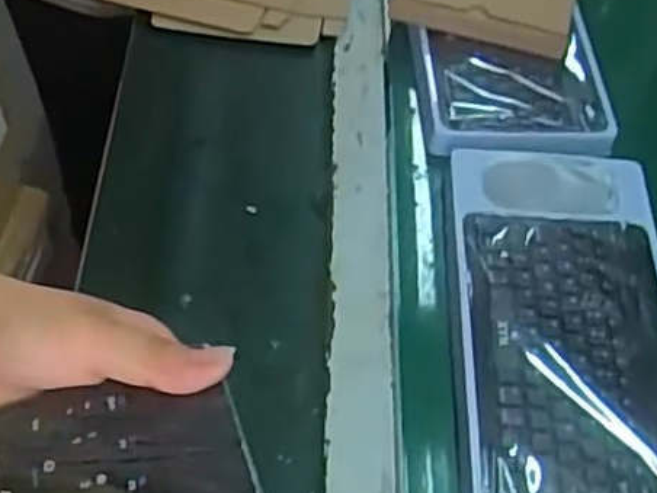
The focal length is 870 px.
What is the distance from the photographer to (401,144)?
0.824 meters

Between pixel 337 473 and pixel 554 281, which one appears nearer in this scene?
pixel 337 473

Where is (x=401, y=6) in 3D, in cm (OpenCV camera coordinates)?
(7.2, -24.0, 88.2)

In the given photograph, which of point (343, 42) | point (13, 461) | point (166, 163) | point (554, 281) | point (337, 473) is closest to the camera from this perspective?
point (13, 461)

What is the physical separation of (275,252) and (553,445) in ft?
0.873

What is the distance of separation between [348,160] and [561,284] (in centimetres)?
21.9

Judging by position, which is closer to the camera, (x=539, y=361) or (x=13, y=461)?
(x=13, y=461)

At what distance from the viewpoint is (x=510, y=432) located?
630mm

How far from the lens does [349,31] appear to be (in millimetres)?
913

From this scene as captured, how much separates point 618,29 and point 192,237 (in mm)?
942

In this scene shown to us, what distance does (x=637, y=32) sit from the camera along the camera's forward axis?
1415 mm

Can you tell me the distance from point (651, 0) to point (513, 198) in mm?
768

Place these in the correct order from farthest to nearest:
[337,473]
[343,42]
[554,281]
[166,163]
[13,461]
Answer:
[343,42]
[166,163]
[554,281]
[337,473]
[13,461]

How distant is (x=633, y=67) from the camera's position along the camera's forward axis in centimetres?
145.0

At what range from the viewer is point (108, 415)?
31.8cm

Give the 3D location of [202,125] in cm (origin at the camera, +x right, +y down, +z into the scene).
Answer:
(-11.8, -11.3, 81.1)

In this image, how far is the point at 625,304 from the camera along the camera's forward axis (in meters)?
0.699

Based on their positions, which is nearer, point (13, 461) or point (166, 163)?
point (13, 461)

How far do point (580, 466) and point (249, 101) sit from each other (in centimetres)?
44.0

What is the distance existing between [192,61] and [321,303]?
31.3 cm

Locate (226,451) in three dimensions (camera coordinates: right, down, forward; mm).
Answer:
(-37, 74, 313)

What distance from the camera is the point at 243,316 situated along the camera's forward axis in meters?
0.697

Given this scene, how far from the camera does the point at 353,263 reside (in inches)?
28.75
